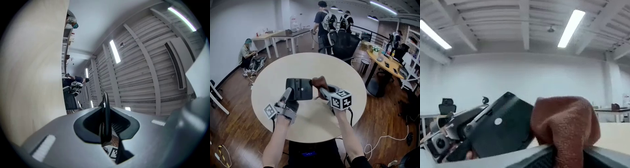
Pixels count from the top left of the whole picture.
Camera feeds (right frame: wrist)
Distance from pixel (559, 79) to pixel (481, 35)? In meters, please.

2.95 meters

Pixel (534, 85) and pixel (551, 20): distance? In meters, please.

1.96 meters

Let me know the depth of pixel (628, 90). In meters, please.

2.82 meters

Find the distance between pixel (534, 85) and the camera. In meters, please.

3.35 meters

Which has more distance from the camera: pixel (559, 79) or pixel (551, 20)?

Pixel (559, 79)

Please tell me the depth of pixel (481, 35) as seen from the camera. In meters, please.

3.42 meters

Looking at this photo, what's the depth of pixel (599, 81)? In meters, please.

3.13 meters

